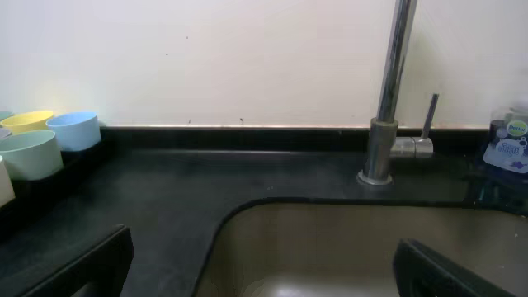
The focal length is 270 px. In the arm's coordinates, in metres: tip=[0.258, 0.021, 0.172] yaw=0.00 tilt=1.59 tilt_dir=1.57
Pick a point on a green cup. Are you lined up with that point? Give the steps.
Green cup: at (30, 152)
Going straight down, the gripper lands: below the picture
Error right in the picture ≈ -0.328 m
Error up in the picture ≈ 0.249 m
Picture right, in the arm's axes = (cos(yaw), sin(yaw)) = (cos(0.00), sin(0.00)) = (1.000, 0.000)
Picture up, in the arm's axes = (-sin(yaw), cos(yaw)) = (0.000, 1.000)
Move = error right × picture right + error up × picture up = -0.328 × (1.000, 0.000) + 0.249 × (0.000, 1.000) = (-0.328, 0.249) m
New position = tip + move = (0.258, 0.021) + (-0.328, 0.249) = (-0.070, 0.270) m
Length of the move = √((-0.328)² + 0.249²) = 0.412 m
Lined up (within 0.02 m)? 0.412 ≥ 0.02, so no
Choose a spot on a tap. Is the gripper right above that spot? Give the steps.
Tap: at (389, 147)
Going straight down, the gripper lands: below the picture
Error right in the picture ≈ 0.167 m
Error up in the picture ≈ 0.271 m
Picture right, in the arm's axes = (cos(yaw), sin(yaw)) = (cos(0.00), sin(0.00)) = (1.000, 0.000)
Picture up, in the arm's axes = (-sin(yaw), cos(yaw)) = (0.000, 1.000)
Move = error right × picture right + error up × picture up = 0.167 × (1.000, 0.000) + 0.271 × (0.000, 1.000) = (0.167, 0.271) m
New position = tip + move = (0.258, 0.021) + (0.167, 0.271) = (0.425, 0.292) m
Length of the move = √(0.167² + 0.271²) = 0.318 m
Lined up (within 0.02 m)? 0.318 ≥ 0.02, so no
